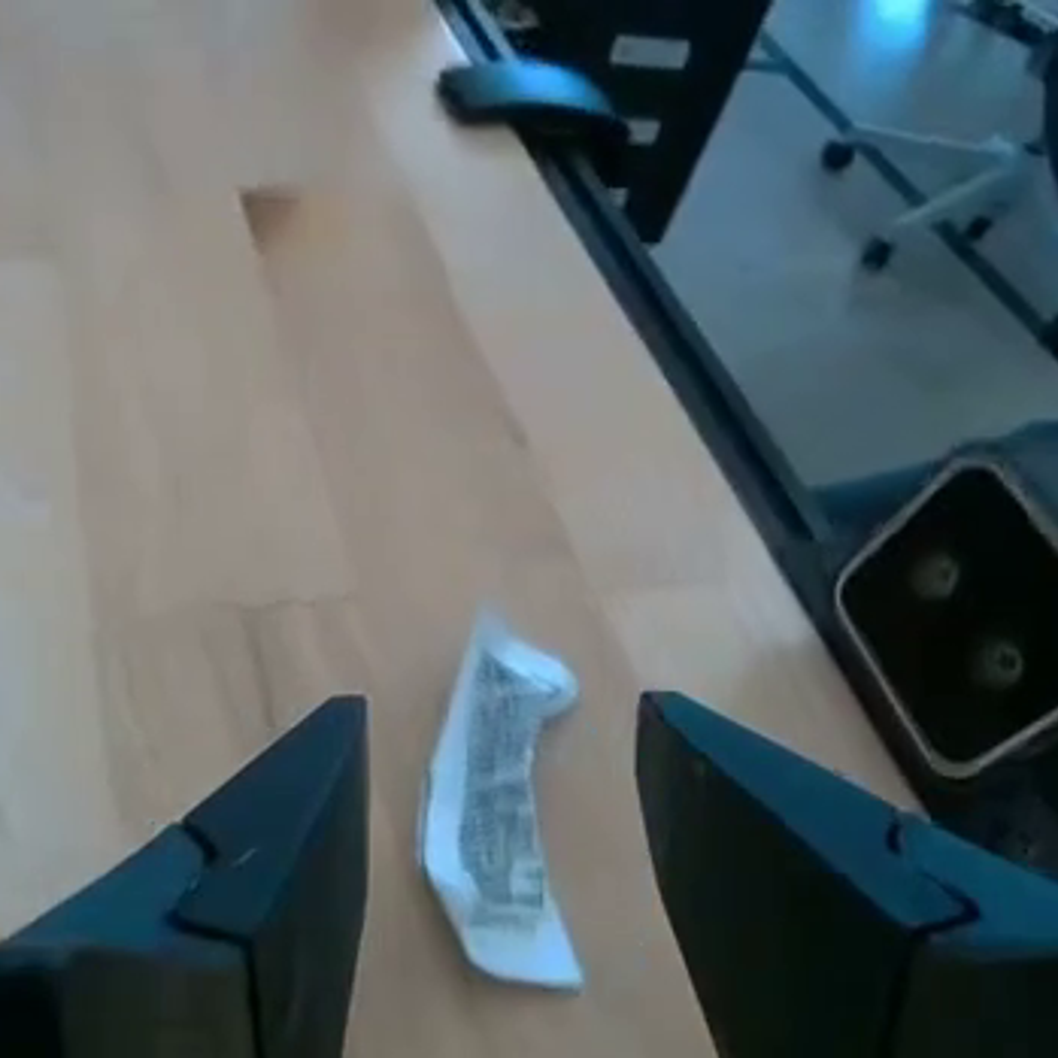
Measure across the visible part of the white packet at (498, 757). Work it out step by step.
Actual size ≈ 6.2 cm
Edges: (497, 616), (500, 977)
Apparent size = √((500 - 497)² + (977 - 616)²) = 361 px
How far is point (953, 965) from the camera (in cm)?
5.5
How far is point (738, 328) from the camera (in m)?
1.749
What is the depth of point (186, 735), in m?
0.156
